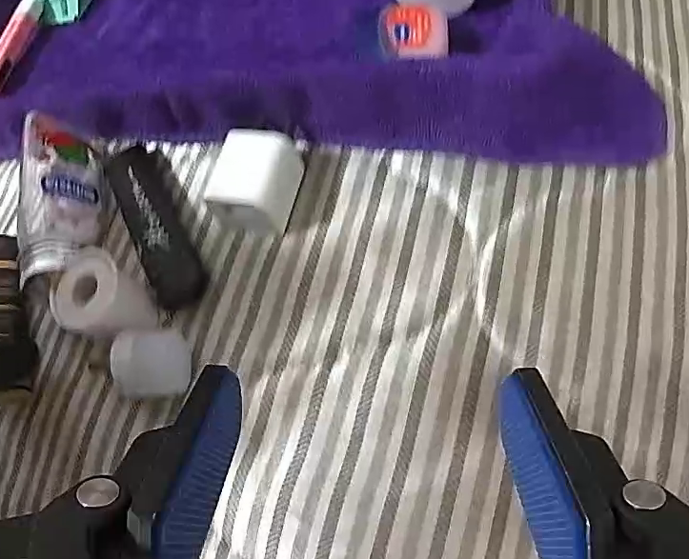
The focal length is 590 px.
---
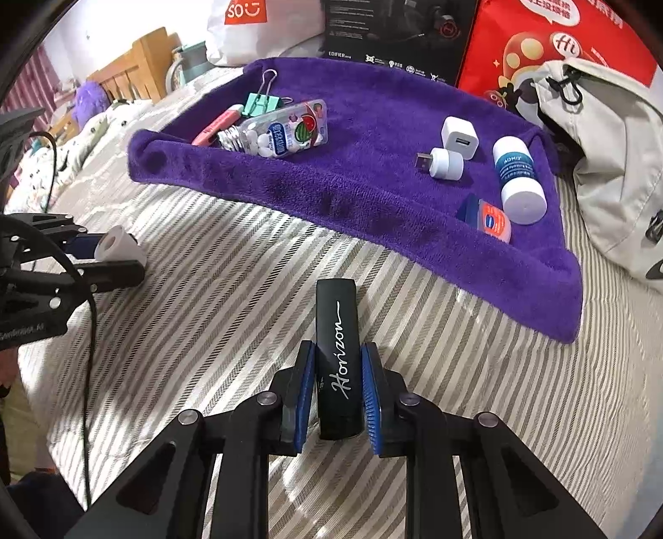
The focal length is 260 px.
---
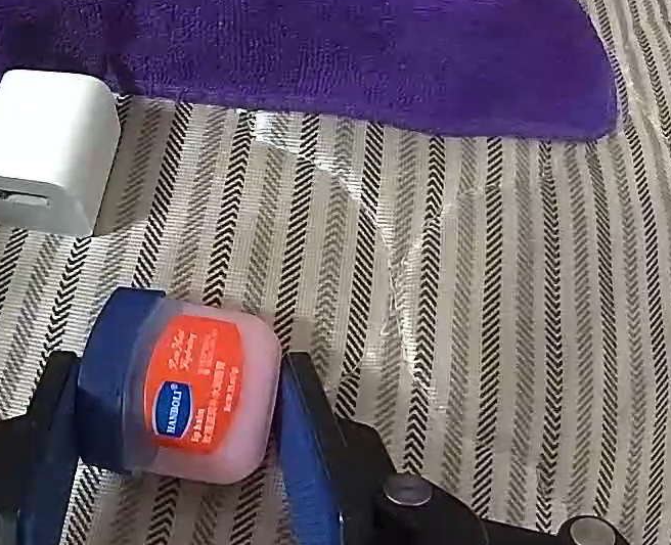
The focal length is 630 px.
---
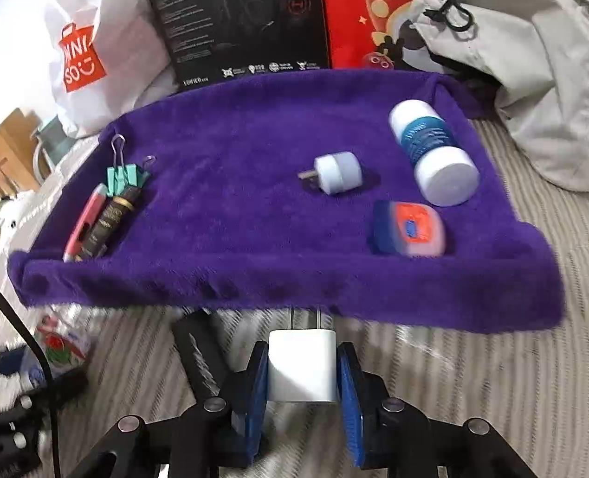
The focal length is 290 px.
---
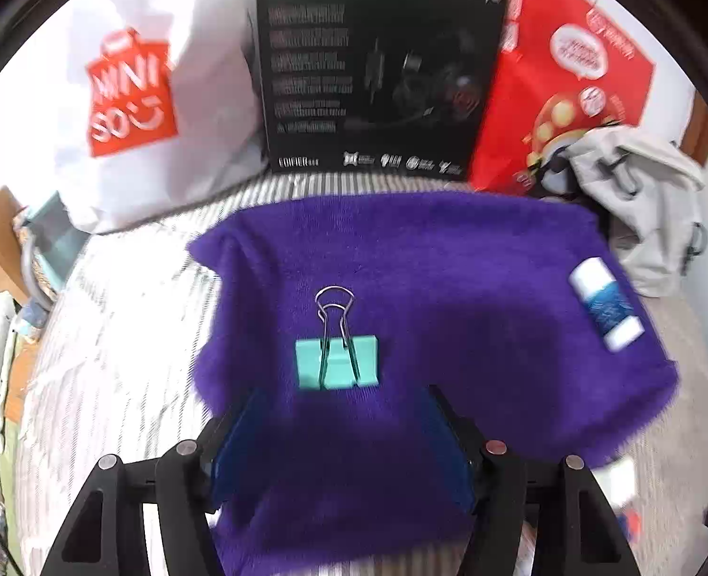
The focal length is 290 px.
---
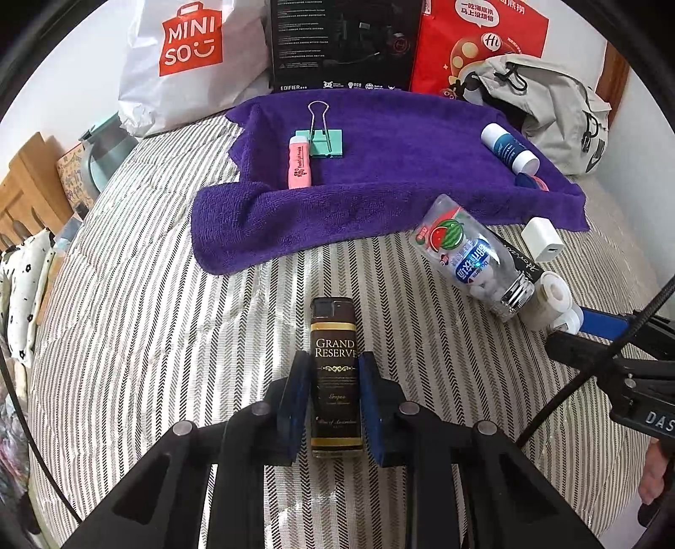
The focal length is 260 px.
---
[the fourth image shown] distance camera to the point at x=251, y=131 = 235 millimetres.
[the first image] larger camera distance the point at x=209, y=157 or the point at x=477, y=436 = The point at x=209, y=157.
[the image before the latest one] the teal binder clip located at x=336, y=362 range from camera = 147 millimetres.
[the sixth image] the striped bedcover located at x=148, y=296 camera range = 143 millimetres.
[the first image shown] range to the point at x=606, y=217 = 187 millimetres.
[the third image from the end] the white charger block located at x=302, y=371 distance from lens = 97 millimetres.
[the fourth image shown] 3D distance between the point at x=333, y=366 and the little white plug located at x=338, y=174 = 103 millimetres.
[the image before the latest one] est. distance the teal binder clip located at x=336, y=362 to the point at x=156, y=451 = 122 millimetres.
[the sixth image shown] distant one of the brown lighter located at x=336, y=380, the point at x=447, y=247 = The point at x=447, y=247.
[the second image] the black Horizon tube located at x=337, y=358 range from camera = 112 millimetres.
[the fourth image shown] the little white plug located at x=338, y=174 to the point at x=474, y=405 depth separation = 65 millimetres.
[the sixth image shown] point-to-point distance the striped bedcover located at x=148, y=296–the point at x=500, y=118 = 451 millimetres.
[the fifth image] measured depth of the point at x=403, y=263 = 206 millimetres.
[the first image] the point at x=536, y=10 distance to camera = 184 millimetres.
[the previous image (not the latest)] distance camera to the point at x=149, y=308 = 179 millimetres.
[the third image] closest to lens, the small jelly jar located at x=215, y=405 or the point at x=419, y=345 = The small jelly jar located at x=215, y=405.
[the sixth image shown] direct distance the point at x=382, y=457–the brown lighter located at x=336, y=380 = 50 millimetres.
